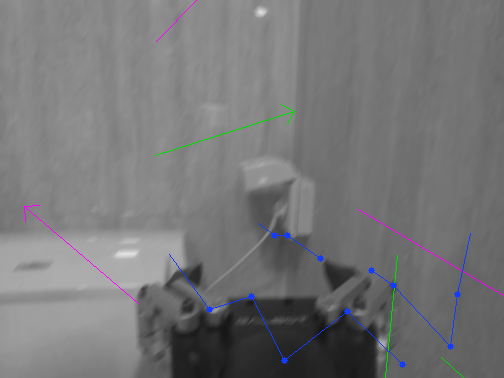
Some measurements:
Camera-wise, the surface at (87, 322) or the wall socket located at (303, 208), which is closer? the surface at (87, 322)
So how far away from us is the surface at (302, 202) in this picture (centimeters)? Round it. 46 centimeters
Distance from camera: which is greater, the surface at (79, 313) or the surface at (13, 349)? the surface at (79, 313)
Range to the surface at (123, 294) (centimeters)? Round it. 28 centimeters
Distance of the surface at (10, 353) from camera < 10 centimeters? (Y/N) N
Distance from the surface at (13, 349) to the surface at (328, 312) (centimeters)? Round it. 28 centimeters
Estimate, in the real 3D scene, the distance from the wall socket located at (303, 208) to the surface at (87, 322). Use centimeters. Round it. 34 centimeters
